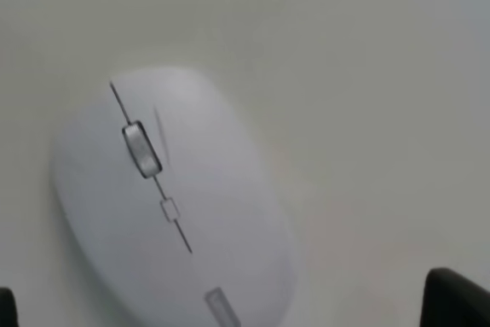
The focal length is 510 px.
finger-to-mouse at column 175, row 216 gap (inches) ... 1.4
